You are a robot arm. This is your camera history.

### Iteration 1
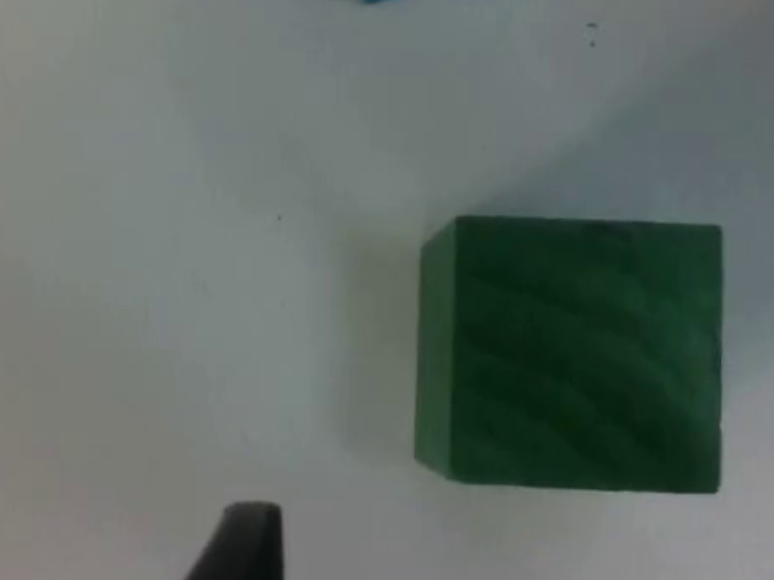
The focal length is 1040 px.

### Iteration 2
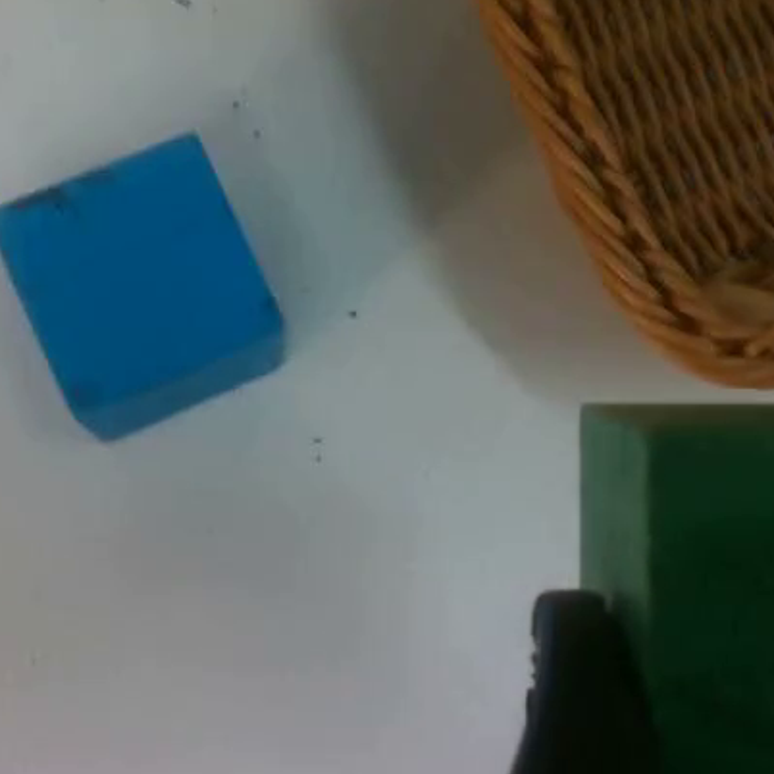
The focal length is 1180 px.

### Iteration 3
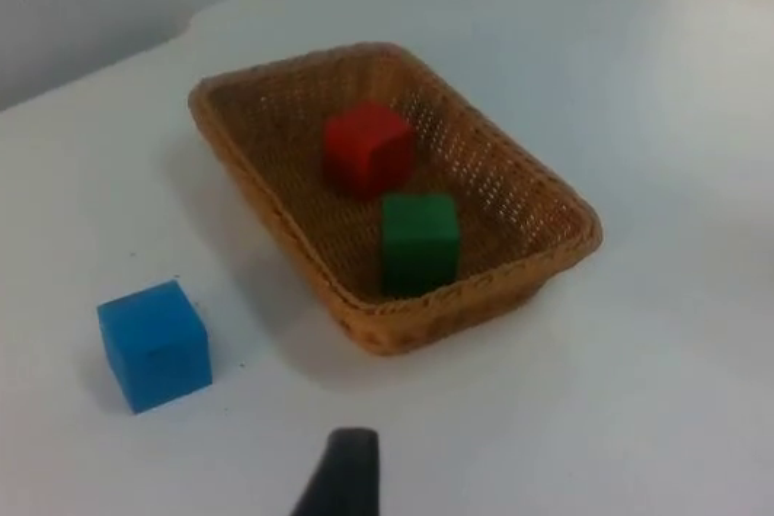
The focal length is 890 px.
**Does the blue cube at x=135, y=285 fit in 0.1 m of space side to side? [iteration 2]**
Yes

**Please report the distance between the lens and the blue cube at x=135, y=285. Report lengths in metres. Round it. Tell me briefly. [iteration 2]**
0.26 m from the camera.

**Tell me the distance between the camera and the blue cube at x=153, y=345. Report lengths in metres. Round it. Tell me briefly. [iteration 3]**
0.50 m or so.

